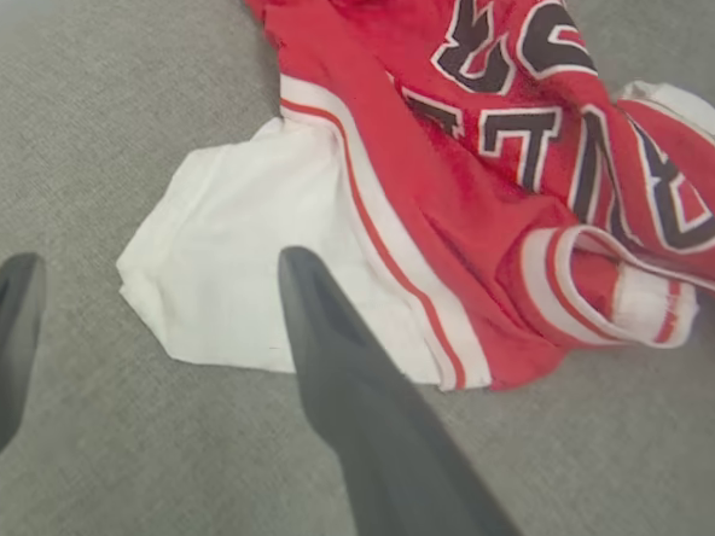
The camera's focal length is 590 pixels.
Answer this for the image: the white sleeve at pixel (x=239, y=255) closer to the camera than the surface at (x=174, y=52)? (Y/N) Y
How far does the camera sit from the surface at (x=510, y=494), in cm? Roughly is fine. 23
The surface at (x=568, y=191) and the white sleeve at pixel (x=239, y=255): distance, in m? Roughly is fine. 0.13
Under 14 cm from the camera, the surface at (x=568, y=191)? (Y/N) N
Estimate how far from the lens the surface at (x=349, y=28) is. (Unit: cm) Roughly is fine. 27
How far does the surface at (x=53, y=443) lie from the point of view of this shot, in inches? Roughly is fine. 7
